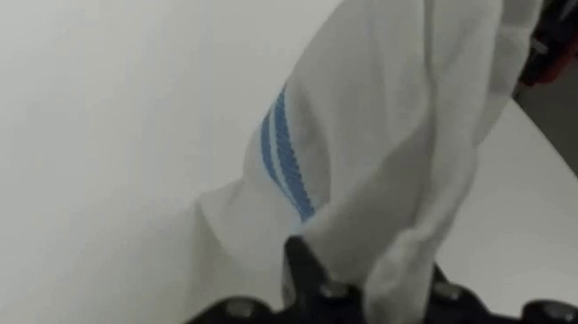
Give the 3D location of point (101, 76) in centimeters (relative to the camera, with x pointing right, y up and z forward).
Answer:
(-10.6, 4.9, 36.4)

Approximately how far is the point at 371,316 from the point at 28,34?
31.5 centimetres

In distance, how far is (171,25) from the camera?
385mm

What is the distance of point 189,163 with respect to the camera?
1.135 ft

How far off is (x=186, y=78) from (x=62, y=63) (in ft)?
0.233

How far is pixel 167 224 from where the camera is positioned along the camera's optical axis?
0.328 m

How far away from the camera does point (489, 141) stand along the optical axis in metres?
0.377

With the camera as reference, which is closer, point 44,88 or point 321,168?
point 321,168

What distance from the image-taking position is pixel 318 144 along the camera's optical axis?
17.5 centimetres

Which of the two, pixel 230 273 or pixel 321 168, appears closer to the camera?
pixel 321 168

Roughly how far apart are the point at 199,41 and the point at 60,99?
0.087 metres

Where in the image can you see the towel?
[379,75]

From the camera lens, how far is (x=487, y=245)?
0.346 metres

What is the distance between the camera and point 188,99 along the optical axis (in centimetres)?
36.4

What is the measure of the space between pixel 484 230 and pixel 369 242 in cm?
22.2

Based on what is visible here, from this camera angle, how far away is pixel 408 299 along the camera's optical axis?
0.126m

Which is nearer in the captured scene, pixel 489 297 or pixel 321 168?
pixel 321 168

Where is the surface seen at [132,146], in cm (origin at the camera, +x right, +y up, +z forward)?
(-8.4, 0.8, 34.6)
